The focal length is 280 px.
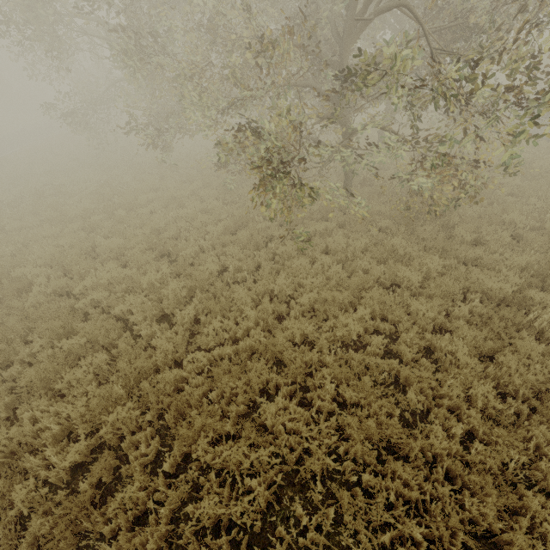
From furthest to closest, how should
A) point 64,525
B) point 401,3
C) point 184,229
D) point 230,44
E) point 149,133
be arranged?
1. point 149,133
2. point 184,229
3. point 230,44
4. point 401,3
5. point 64,525

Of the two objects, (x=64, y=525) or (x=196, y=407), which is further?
(x=196, y=407)

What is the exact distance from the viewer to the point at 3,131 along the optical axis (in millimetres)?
30094

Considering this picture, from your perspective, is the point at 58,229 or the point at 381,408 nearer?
the point at 381,408

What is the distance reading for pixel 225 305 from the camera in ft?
22.1

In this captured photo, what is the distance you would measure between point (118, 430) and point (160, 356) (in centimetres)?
142

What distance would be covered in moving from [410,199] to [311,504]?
6854mm

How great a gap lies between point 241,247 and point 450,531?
734cm

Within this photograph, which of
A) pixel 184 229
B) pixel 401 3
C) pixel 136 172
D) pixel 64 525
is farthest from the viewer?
pixel 136 172

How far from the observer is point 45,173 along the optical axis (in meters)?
15.5

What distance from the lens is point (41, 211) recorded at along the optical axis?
1184 cm

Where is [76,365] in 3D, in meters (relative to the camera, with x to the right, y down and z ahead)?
(-4.47, 2.04, 6.20)

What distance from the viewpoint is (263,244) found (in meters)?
8.62

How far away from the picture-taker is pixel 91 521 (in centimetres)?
389

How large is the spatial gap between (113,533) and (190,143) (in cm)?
2008

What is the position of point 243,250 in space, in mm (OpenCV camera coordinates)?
(-969, -756, 8492)

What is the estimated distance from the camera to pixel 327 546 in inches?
144

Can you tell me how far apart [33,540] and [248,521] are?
3.09 meters

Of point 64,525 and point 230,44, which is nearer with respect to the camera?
point 64,525

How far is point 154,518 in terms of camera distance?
155 inches

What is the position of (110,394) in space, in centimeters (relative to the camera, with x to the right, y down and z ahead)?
(-313, 228, 523)
